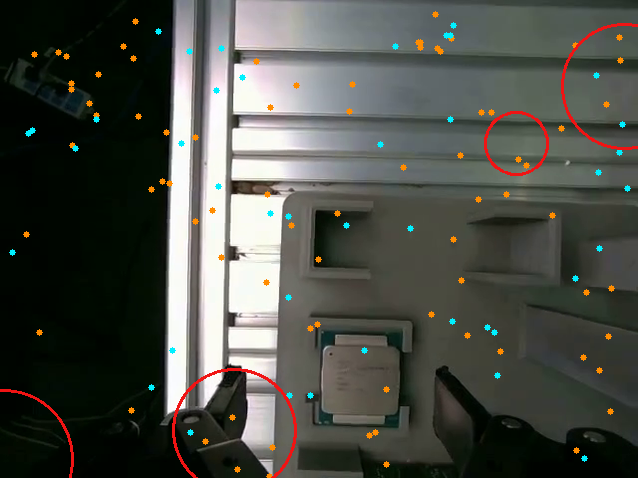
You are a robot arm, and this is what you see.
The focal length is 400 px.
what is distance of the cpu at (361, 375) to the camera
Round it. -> 22 cm.
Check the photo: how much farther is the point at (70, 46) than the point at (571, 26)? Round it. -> 83 cm.
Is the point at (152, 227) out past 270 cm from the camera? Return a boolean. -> False
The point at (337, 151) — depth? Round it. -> 24 cm.
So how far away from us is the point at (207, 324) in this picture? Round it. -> 24 cm.
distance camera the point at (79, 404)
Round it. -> 107 cm.
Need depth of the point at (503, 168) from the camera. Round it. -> 24 cm.
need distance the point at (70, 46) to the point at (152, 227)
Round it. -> 55 cm.
